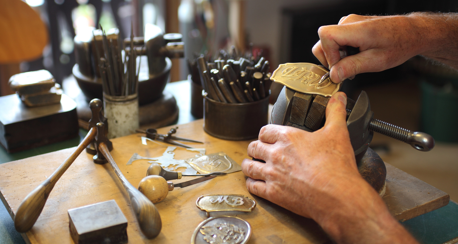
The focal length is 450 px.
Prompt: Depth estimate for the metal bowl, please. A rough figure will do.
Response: 81 centimeters

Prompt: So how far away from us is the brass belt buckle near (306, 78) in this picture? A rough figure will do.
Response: 59 centimeters

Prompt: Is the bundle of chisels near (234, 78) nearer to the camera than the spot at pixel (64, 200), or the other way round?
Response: the spot at pixel (64, 200)

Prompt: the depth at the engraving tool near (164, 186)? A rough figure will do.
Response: 55 centimeters

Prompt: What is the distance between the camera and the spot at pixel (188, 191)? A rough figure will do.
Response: 59 centimeters

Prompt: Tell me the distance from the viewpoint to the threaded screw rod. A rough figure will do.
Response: 54 centimeters

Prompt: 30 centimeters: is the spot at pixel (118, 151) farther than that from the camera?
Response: yes

